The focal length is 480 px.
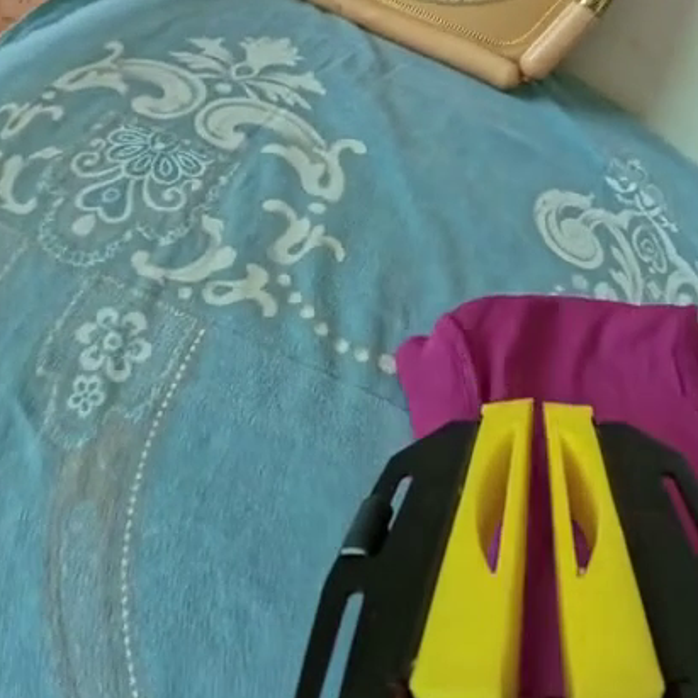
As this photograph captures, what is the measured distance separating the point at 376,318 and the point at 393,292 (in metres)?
0.02

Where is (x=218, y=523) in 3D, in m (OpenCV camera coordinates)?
(-0.062, 0.074, 0.209)

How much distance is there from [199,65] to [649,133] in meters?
0.59

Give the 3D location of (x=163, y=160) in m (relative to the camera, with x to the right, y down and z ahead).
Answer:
(-0.134, -0.127, 0.322)

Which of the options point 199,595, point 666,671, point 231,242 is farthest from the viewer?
point 231,242

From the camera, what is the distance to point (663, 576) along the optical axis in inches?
2.34

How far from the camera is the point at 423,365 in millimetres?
262

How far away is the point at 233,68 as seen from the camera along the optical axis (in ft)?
1.30

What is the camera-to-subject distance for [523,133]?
0.46m

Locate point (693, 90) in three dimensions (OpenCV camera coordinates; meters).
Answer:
(0.455, -0.410, 0.528)

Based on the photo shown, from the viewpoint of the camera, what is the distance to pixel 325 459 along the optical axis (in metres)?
0.23

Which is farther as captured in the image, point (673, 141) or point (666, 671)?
point (673, 141)

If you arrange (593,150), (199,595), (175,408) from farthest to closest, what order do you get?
(593,150) → (175,408) → (199,595)

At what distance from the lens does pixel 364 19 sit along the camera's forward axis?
1.602ft

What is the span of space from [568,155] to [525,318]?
0.28 m

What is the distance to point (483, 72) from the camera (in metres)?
0.48

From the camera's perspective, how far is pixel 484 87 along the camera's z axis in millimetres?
488

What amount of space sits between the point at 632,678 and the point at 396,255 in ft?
0.96

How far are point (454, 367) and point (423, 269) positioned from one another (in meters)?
0.09

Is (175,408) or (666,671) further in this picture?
(175,408)

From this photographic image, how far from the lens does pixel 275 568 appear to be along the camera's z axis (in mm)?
202

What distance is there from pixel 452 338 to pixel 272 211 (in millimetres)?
147

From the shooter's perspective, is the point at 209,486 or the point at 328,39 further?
the point at 328,39
